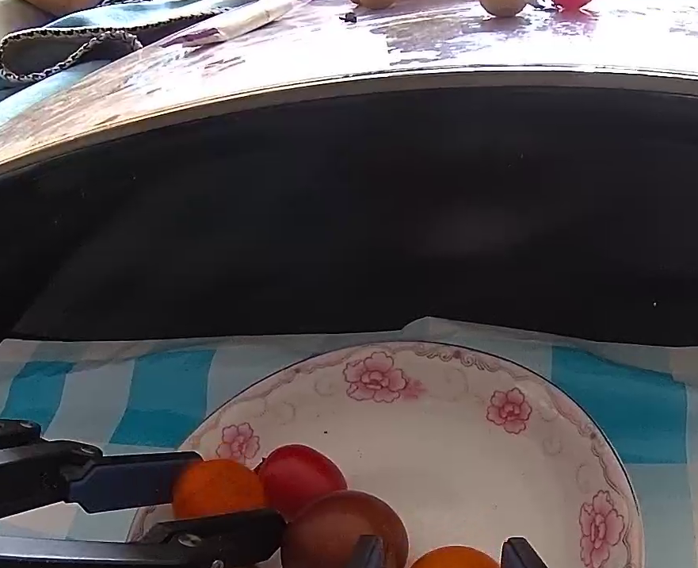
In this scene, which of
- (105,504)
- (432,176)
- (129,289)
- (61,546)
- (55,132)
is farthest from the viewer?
(129,289)

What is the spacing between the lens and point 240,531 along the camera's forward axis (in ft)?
0.55

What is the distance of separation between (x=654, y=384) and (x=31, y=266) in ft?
1.13

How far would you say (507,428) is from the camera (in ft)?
0.70

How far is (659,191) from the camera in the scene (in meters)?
0.20

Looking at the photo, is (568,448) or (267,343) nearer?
(568,448)

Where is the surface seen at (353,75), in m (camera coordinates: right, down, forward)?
(0.000, -0.075, 0.202)

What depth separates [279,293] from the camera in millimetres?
287

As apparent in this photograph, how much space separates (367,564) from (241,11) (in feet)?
1.49

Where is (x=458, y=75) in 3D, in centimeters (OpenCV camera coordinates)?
(3.4, -7.1, 18.7)

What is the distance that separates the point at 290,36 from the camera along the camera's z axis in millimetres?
345

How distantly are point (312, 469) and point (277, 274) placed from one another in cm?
10.4

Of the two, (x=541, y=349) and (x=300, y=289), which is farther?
(x=300, y=289)

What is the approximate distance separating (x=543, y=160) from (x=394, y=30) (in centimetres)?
12.5

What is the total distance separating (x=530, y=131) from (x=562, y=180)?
0.079 ft

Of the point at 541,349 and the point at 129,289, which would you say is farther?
the point at 129,289

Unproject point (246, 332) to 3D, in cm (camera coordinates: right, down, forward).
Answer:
(-5.5, 2.5, 31.2)

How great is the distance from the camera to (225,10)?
2.607 ft

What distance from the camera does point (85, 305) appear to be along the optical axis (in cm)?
33.8

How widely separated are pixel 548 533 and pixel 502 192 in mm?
127

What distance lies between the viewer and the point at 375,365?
0.24m

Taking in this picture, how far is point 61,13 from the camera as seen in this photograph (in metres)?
1.09

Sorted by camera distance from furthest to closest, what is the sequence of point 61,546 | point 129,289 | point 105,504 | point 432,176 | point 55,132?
point 129,289 → point 55,132 → point 432,176 → point 105,504 → point 61,546
